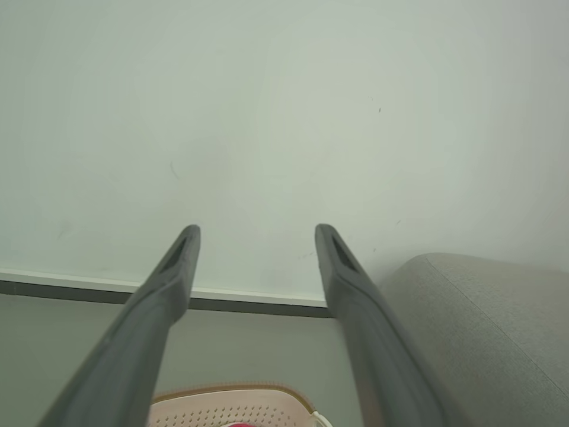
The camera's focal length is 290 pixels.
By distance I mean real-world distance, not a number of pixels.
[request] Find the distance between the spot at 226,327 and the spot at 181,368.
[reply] 15.1 centimetres
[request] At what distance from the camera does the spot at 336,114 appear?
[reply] 59.4 centimetres
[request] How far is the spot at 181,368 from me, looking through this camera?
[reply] 54.8 centimetres
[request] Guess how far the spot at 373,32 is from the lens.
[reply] 55.0 centimetres
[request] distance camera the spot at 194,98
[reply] 50.6 centimetres
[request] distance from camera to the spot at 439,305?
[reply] 57.7 centimetres
